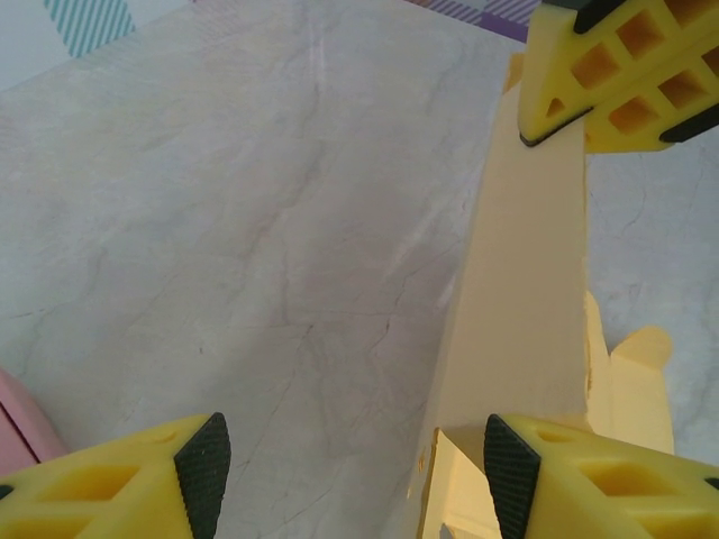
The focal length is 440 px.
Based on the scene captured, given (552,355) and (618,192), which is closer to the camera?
(552,355)

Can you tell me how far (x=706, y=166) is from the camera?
43.2cm

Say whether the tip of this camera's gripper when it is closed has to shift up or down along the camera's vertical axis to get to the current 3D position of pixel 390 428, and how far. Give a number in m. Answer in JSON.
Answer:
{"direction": "down", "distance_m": 0.062}

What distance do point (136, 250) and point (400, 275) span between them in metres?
0.206

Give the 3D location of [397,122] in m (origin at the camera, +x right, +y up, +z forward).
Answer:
(0.045, 0.151, 0.450)

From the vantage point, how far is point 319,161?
411mm

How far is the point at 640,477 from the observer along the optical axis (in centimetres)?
6.6

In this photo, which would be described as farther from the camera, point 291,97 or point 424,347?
point 291,97

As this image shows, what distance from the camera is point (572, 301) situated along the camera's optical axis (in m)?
0.092

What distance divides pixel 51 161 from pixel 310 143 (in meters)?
0.236

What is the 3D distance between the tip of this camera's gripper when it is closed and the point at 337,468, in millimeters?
184

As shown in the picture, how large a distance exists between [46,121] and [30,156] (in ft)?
0.168

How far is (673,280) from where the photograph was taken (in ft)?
1.142

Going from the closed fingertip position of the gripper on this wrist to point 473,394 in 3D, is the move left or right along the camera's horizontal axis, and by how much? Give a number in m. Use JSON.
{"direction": "right", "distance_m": 0.026}

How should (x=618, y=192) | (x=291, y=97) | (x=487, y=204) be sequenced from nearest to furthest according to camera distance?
(x=487, y=204), (x=618, y=192), (x=291, y=97)

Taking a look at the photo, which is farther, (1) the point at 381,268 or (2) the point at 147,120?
(2) the point at 147,120

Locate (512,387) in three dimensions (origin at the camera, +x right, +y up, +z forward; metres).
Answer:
(0.033, -0.024, 0.091)

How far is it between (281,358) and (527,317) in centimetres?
22.1

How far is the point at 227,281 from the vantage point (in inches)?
12.99

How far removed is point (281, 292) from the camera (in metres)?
0.326

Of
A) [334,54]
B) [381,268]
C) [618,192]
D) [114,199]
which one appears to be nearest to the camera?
[381,268]

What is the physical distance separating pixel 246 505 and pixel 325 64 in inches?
17.89

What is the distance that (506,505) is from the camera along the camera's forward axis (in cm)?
8.3

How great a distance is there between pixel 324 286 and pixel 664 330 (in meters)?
0.253

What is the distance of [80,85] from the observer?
0.461m

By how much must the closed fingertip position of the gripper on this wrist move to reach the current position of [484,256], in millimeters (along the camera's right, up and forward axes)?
(36, 39, 32)

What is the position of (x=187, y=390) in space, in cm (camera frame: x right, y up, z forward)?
(-10.6, -7.6, 28.1)
